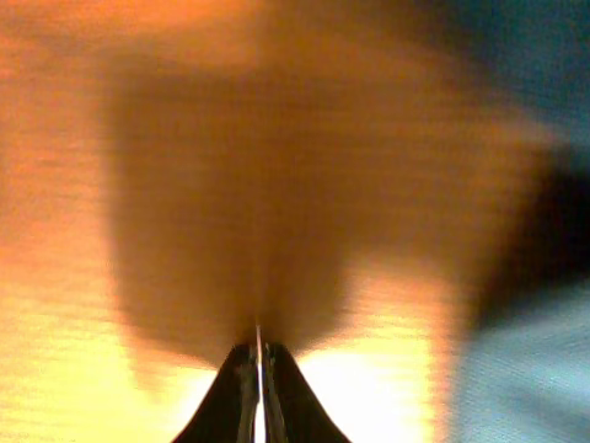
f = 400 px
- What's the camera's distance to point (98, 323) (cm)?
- 8.9 centimetres
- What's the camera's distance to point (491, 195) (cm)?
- 8.8 centimetres
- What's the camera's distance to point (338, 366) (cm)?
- 9.6 centimetres
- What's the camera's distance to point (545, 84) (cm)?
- 8.2 centimetres
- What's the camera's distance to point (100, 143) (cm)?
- 7.9 centimetres
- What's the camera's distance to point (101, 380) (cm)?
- 9.3 centimetres
